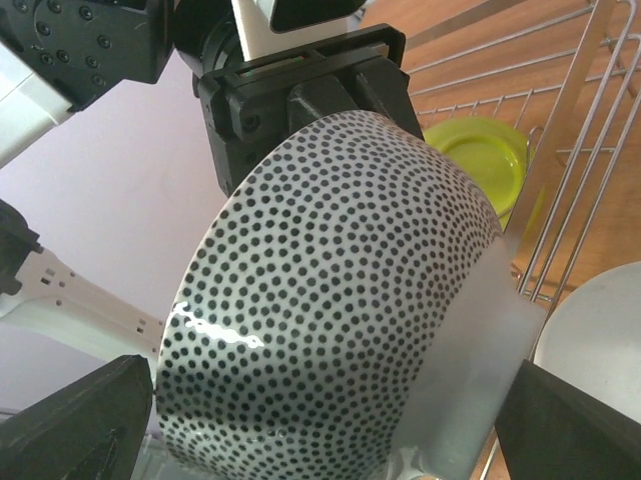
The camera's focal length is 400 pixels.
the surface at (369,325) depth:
0.067 meters
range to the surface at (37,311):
0.351 meters
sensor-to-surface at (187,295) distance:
0.069 meters
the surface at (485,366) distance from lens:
0.082 meters
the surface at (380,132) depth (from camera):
0.087 meters
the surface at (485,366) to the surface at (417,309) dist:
0.024 meters
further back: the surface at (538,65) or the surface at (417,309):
the surface at (538,65)
